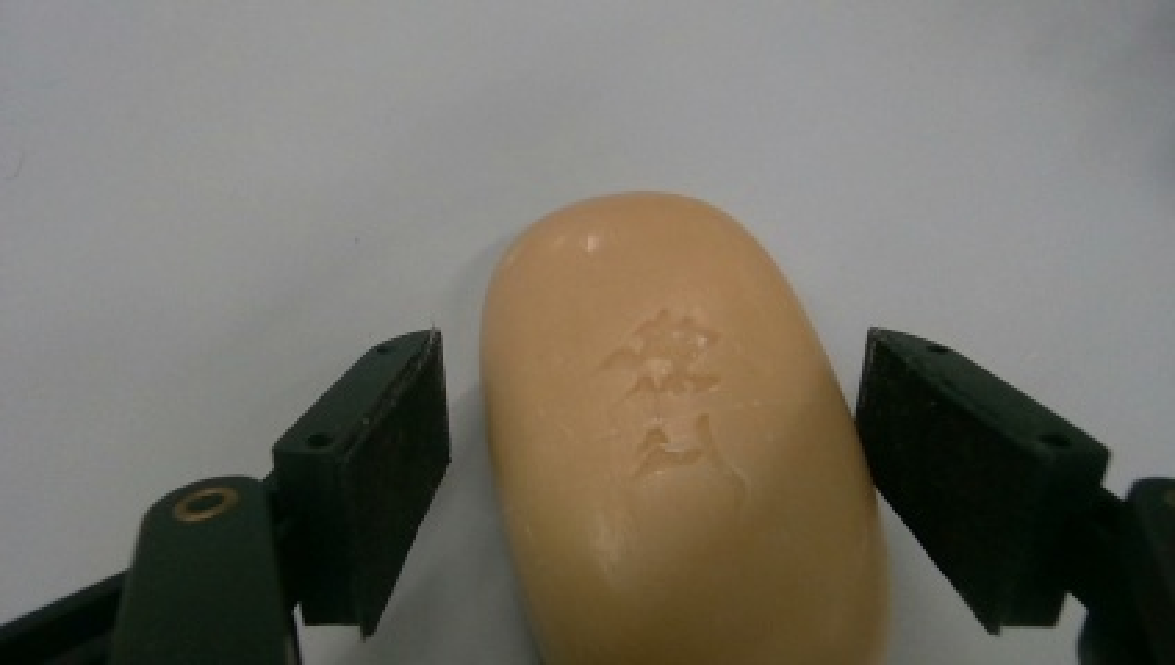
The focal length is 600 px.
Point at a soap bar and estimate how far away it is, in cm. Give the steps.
Position in the image: (688, 497)
Endpoints: (494, 473), (846, 411)
Span in pixels = sqrt((846 - 494)^2 + (473 - 411)^2) = 357 px
True span: about 5.3 cm
Depth = focal length * true span / span in pixels = 600 * 5.3 / 357 = 8.9 cm
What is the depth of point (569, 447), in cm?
8.9
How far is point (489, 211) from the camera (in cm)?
13.2
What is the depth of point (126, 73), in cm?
14.7
